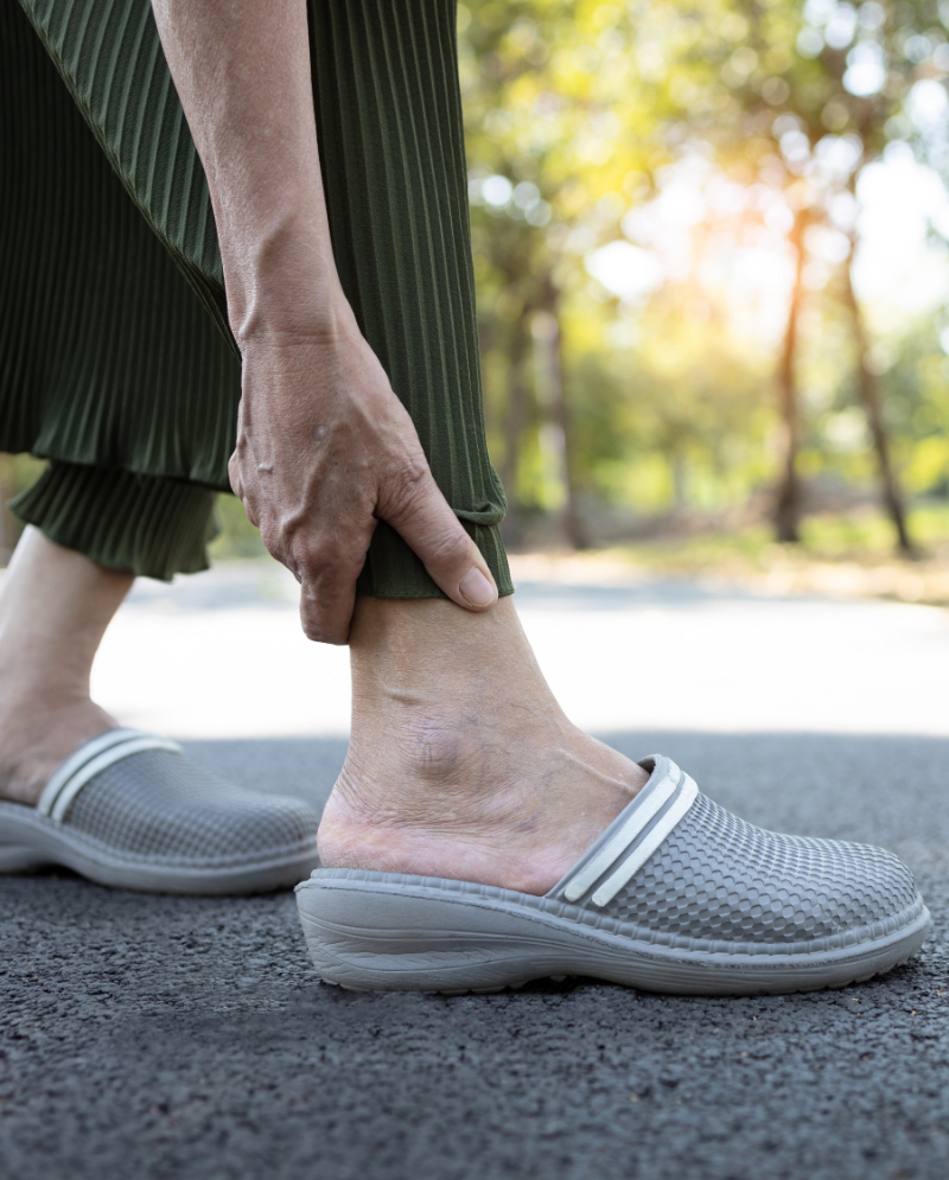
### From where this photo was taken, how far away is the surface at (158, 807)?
In this image, the depth of the surface at (158, 807) is roughly 90.1 cm.

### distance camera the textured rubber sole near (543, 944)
The distance between the lens and the textured rubber sole near (543, 944) is 71.3 cm.

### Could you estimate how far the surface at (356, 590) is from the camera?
In this image, the depth of the surface at (356, 590) is roughly 71.9 cm.

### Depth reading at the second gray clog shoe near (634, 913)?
The image puts the second gray clog shoe near (634, 913) at a depth of 71.5 cm.

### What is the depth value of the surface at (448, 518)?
From the lens, the surface at (448, 518) is about 70.6 cm away.

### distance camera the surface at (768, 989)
The camera sees the surface at (768, 989) at a depth of 71.1 cm.

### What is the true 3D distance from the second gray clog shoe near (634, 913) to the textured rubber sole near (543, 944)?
From the second gray clog shoe near (634, 913) to the textured rubber sole near (543, 944) it is 3.9 cm.

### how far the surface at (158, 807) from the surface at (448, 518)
The segment joining the surface at (158, 807) and the surface at (448, 518) has a length of 28.6 cm.

